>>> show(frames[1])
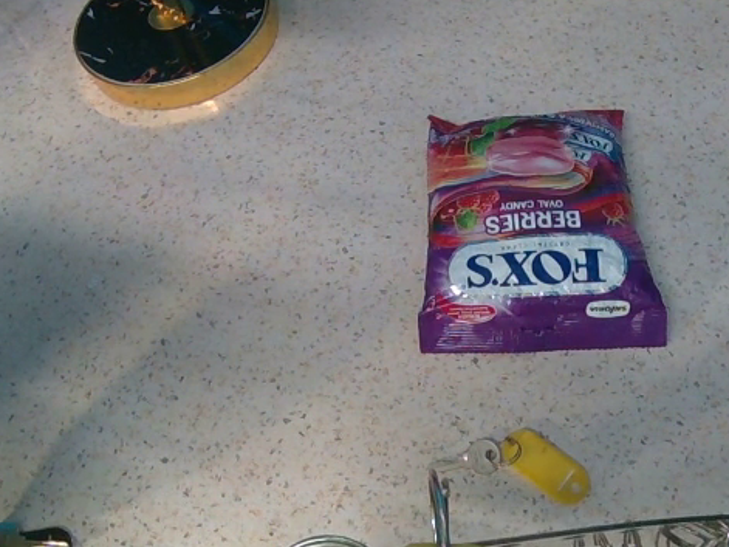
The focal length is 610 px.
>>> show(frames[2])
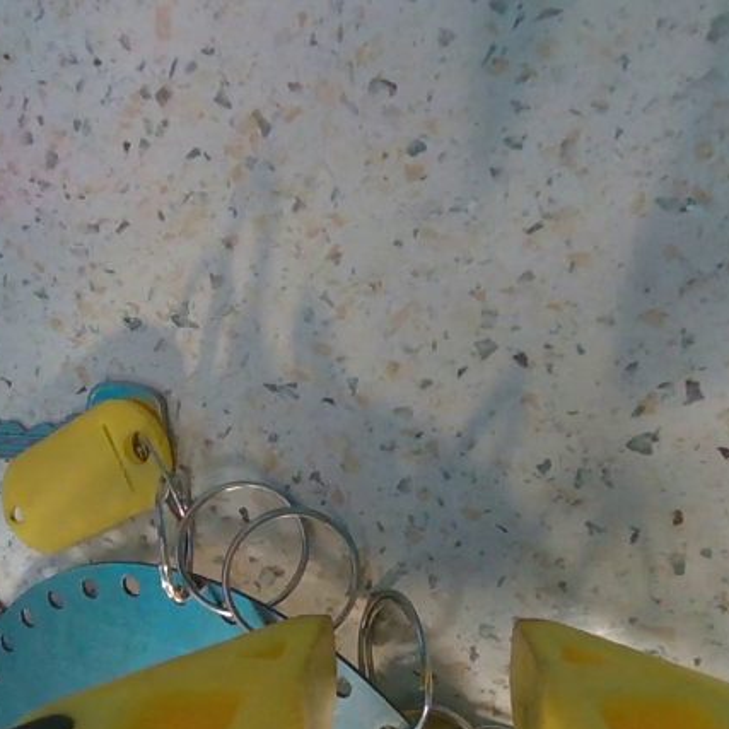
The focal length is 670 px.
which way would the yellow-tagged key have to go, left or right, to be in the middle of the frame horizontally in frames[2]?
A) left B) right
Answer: B
